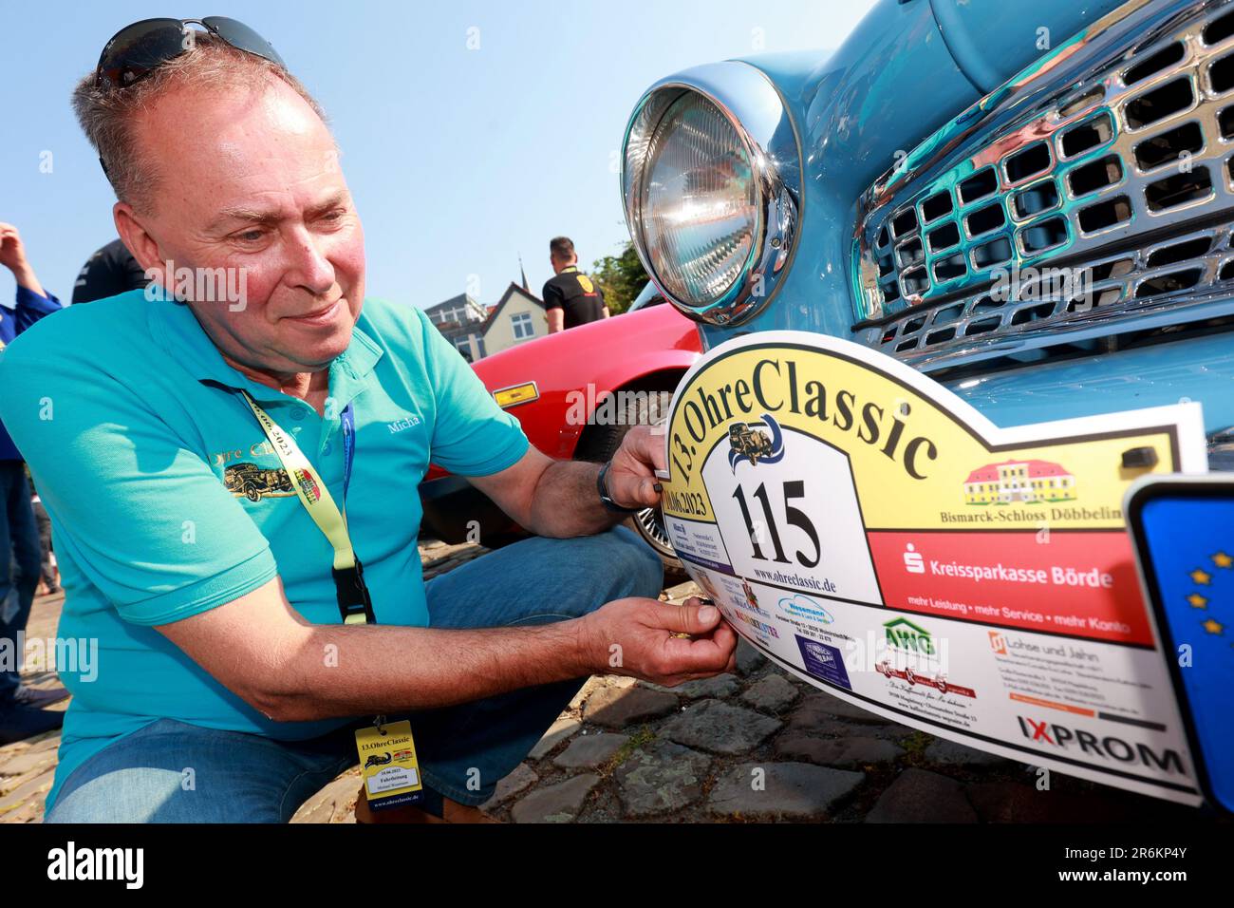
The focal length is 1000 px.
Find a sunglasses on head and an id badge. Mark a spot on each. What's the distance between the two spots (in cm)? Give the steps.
Sunglasses on head: pixel (171, 44), depth ≈ 73.7 cm
Id badge: pixel (389, 765), depth ≈ 80.6 cm
Difference across the image ≈ 56.9 cm
Depth difference = 80.6 - 73.7 = 6.9 cm
Straight-line distance = √(difference across the image² + depth difference²) = √(56.9² + 6.9²) = 57.3 cm
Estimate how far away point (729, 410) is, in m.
0.57
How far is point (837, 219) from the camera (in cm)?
67.1
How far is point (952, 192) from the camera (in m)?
0.61
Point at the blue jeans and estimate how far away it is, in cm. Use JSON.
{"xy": [440, 735], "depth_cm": 87.0}
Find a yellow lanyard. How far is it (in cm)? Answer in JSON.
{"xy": [322, 518], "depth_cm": 76.9}
